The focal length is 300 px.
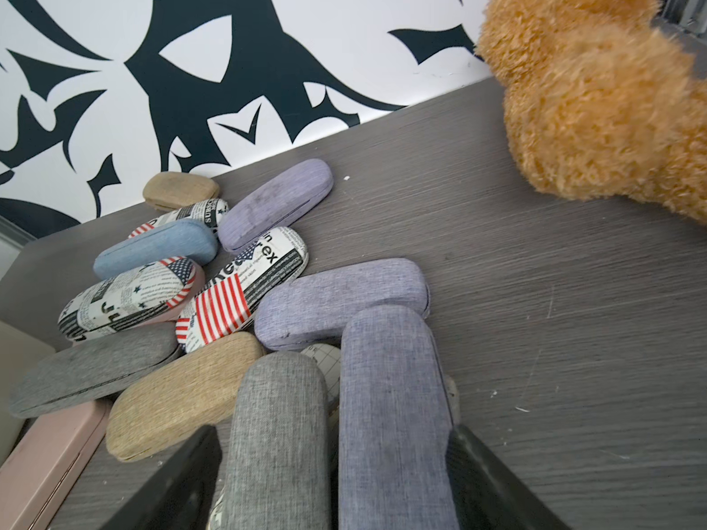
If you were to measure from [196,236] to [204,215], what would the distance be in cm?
4.5

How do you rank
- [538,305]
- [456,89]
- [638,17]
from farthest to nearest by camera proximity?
[456,89] → [638,17] → [538,305]

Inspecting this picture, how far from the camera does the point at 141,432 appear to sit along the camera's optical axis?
23.9 cm

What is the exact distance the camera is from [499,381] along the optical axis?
22.0cm

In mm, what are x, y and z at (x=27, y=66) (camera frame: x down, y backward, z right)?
(-266, -404, -466)

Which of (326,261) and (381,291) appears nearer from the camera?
(381,291)

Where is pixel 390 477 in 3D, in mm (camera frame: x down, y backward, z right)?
(97, -148, 18)

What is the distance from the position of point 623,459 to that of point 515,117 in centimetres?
23.3

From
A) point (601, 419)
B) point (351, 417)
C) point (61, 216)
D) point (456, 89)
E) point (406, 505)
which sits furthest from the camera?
point (61, 216)

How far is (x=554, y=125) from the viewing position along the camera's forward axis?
152mm

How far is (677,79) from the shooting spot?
0.440ft

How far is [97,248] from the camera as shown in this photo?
0.508 m

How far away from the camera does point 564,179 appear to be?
0.163 meters

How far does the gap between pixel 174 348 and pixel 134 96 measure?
0.384 meters

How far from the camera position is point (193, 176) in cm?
45.8

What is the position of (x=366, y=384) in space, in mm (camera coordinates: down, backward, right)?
(65, -175, 7)

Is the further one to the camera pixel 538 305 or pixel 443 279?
pixel 443 279

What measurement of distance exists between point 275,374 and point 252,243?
169 millimetres

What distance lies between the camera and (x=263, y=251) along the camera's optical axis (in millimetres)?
310

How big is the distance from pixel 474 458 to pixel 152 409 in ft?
0.882

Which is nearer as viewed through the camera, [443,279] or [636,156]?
[636,156]

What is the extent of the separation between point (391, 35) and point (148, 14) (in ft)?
1.040

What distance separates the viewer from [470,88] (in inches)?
16.76
